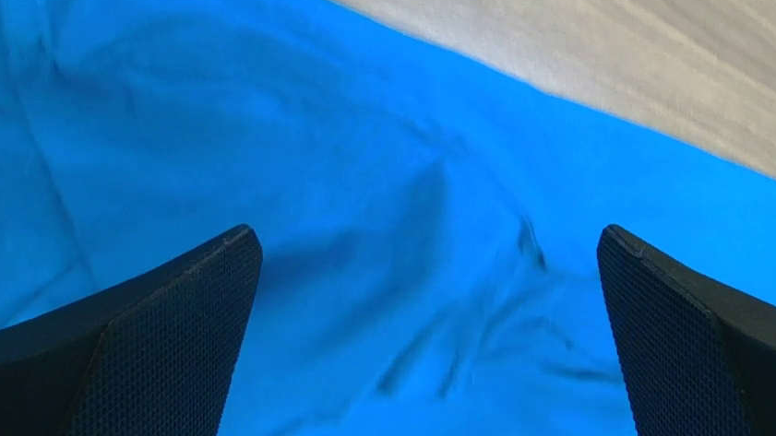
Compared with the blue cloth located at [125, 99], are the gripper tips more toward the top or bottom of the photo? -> bottom
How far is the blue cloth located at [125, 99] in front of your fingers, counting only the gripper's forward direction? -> 5.5 cm
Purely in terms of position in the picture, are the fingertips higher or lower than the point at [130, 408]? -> higher
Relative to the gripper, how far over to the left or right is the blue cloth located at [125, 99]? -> 9.7 cm left
